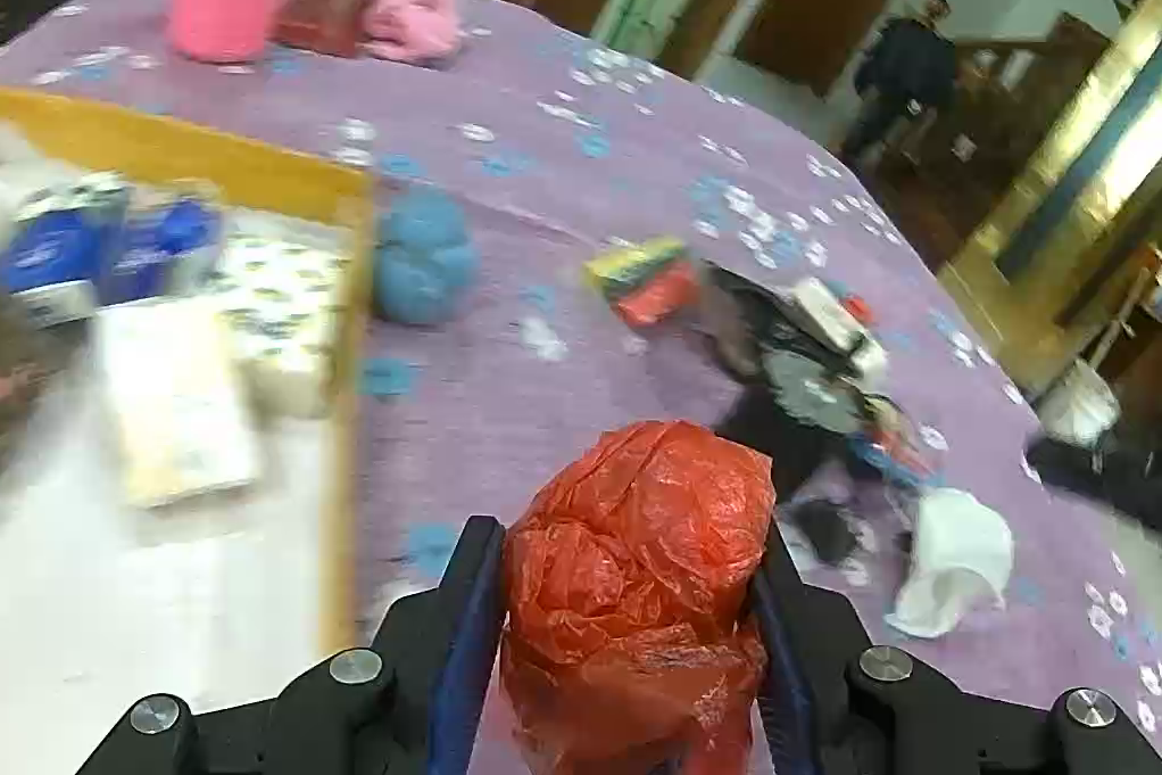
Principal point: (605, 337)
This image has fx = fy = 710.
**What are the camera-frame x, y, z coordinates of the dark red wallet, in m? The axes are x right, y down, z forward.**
[-0.241, -0.282, 0.487]

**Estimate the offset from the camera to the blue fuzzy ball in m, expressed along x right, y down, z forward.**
[-0.087, -0.044, 0.304]

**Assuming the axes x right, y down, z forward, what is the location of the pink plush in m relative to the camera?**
[-0.171, -0.284, 0.519]

